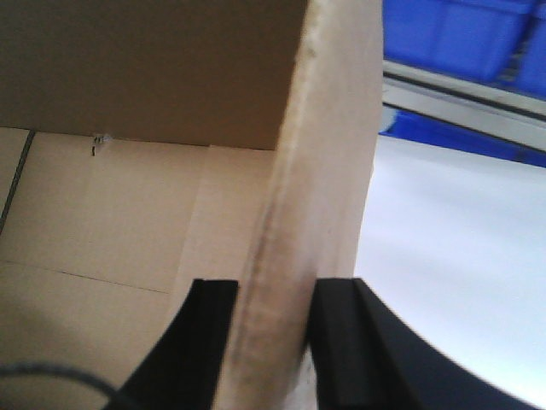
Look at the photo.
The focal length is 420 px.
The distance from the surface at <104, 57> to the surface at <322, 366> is 22.9 cm.
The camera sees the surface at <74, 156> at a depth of 40.6 cm.
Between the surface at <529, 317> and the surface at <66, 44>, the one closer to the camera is the surface at <66, 44>.
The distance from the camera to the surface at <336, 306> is 9.3 cm.
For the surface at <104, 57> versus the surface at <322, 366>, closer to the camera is the surface at <322, 366>.
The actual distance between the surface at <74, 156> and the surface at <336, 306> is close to 37.6 cm.
